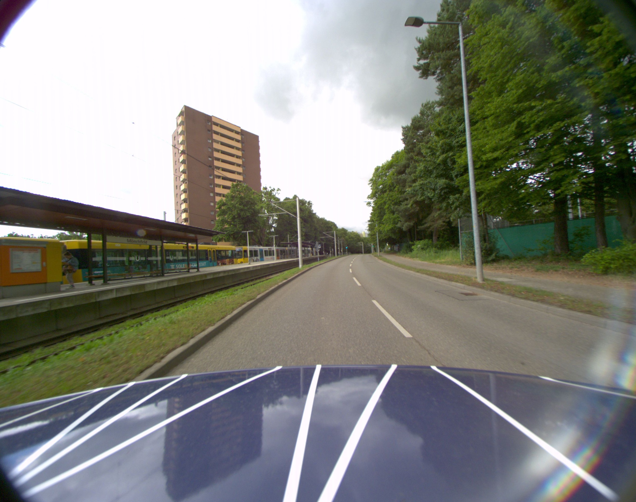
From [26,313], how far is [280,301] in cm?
663

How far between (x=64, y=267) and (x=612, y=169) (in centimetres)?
2018

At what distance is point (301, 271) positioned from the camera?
56.2 feet

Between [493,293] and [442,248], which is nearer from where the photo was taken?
[493,293]

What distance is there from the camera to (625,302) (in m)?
5.21

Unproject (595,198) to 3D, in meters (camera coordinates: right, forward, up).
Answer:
(10.26, 8.29, 2.03)

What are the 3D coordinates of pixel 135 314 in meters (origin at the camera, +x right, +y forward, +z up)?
(-7.50, 9.09, -2.49)

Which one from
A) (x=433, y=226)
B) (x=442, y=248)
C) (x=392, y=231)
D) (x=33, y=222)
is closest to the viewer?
(x=33, y=222)

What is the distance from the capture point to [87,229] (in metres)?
9.99

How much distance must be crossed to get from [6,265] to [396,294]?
43.8 feet

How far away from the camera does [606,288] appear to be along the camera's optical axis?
253 inches

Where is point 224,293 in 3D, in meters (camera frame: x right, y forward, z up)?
(-5.56, 13.09, -2.31)

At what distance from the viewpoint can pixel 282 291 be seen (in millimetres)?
9617

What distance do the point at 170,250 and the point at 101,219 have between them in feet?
35.0

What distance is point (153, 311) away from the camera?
891 cm

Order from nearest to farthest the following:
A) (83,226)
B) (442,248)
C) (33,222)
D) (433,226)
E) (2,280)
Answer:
(2,280)
(33,222)
(83,226)
(433,226)
(442,248)

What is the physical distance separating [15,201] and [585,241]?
23.5m

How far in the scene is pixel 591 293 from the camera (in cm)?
607

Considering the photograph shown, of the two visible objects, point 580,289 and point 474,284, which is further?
point 474,284

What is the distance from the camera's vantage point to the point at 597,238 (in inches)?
374

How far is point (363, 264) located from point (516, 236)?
12389mm

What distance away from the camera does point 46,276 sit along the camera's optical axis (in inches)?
333

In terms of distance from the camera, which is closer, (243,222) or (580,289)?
(580,289)
